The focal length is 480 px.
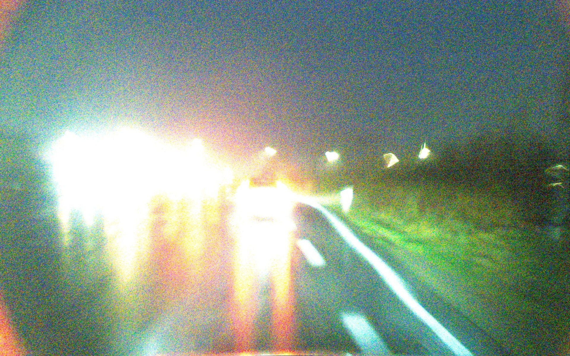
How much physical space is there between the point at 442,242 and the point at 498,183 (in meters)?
3.71

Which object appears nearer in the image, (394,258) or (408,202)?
(394,258)

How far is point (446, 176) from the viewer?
21.4 metres

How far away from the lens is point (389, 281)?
22.9ft

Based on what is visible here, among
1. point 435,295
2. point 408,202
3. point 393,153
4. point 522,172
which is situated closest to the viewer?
point 435,295

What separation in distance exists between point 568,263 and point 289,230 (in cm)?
864

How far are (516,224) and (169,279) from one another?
10.4 meters

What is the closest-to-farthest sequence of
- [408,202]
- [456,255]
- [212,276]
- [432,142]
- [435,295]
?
[435,295] → [212,276] → [456,255] → [408,202] → [432,142]

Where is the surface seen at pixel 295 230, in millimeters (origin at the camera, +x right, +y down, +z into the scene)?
(169, 1454, 13252)

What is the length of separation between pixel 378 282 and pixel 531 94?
9243 millimetres

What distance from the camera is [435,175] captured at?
71.8 feet

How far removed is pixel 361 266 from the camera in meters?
7.79

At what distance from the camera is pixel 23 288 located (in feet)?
20.9

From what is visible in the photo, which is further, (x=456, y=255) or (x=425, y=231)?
(x=425, y=231)

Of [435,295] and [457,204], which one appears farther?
[457,204]

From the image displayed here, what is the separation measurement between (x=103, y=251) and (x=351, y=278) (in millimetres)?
5186

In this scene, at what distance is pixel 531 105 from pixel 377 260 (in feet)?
26.0

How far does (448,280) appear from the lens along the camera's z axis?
7403mm

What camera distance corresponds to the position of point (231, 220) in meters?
15.4

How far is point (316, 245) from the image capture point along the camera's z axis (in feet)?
33.5

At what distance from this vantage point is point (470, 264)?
8.97 m

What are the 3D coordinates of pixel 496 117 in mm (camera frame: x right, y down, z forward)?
(6011, -1587, 13949)

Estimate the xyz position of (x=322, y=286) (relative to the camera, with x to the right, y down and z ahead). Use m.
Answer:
(0.45, 1.45, 6.56)
